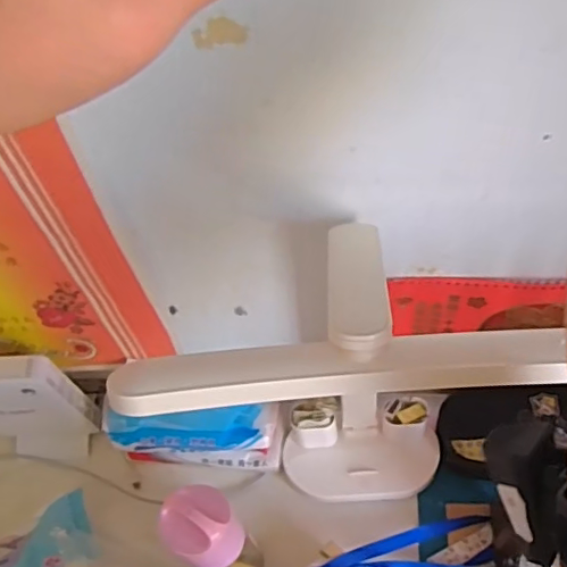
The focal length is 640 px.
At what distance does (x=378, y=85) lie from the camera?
41.1cm

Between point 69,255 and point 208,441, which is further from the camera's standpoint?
point 208,441

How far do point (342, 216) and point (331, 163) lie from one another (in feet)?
0.176

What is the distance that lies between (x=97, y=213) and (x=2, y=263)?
118 millimetres

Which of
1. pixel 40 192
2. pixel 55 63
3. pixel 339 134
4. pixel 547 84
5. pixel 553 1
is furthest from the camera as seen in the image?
pixel 40 192

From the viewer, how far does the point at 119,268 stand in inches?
22.61

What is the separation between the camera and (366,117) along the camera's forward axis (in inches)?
16.89

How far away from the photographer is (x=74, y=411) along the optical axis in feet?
2.234

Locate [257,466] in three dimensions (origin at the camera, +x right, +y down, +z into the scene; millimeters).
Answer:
(-28, 198, 669)

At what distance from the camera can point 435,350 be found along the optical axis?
1.098ft

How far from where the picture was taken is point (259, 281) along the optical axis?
57.5 centimetres

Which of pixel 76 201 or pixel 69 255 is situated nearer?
pixel 76 201

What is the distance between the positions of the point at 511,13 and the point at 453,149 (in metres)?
0.097

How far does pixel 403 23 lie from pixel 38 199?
0.957 feet

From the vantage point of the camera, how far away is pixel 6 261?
57.1 centimetres

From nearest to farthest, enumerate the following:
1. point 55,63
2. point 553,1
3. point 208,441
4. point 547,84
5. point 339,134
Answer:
point 55,63 < point 553,1 < point 547,84 < point 339,134 < point 208,441

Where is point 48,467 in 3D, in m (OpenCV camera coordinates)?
(-0.265, 0.211, 0.725)

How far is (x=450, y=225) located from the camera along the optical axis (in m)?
0.500

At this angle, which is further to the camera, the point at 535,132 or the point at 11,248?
the point at 11,248

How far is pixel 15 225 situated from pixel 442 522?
483mm

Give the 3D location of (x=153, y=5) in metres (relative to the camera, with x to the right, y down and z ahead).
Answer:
(-0.030, -0.066, 0.169)

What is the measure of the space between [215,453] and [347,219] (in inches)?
12.11

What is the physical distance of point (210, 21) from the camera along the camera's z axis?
0.386m
